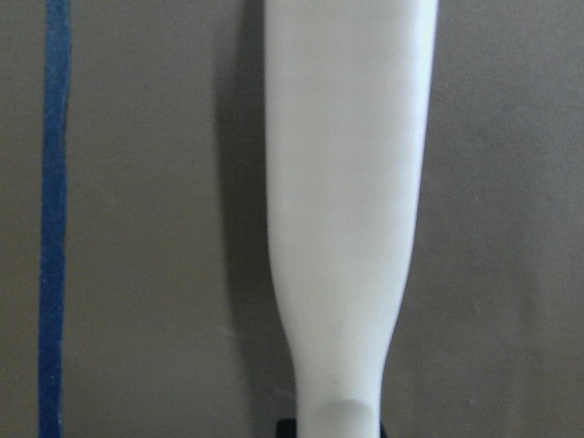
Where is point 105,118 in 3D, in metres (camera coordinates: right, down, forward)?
(-0.072, -0.038, 0.162)

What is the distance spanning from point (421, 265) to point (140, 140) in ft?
0.389

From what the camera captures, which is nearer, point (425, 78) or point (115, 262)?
point (425, 78)

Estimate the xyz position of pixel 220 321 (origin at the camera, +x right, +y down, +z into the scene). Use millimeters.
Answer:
(-29, 41, 167)

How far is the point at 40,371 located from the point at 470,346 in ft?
0.566

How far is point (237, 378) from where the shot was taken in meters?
0.169

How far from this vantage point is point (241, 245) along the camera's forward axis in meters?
0.165

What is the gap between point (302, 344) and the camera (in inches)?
4.82

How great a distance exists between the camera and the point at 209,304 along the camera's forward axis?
0.167 metres

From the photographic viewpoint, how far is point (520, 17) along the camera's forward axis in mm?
156

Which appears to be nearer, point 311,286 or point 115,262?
point 311,286

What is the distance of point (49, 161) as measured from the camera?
0.535ft

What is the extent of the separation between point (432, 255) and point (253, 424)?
0.325 feet

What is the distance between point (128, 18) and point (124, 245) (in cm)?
8.6

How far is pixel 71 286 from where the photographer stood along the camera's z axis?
0.548 feet

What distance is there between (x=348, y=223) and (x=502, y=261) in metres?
0.081

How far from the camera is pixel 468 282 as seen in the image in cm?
16.5

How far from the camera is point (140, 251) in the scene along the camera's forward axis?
0.166 meters

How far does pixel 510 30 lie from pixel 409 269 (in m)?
0.097

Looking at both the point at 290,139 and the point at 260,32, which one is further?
the point at 260,32

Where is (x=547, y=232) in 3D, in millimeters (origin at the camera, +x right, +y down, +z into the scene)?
(98, 6, 163)
